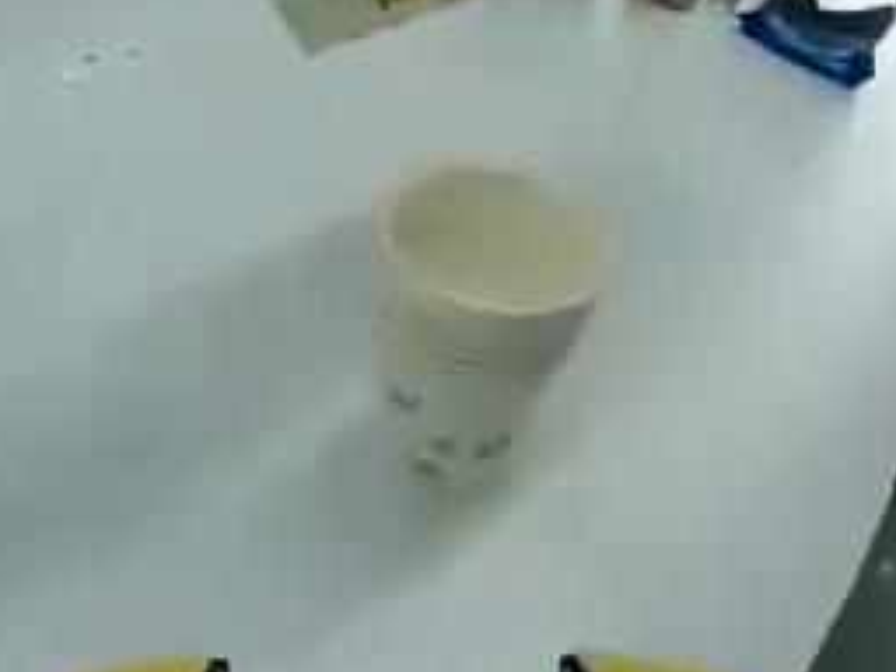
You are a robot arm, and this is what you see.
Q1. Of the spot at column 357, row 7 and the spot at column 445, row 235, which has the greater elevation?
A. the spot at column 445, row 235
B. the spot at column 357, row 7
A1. B

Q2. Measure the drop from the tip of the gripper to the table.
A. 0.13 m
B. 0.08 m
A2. A

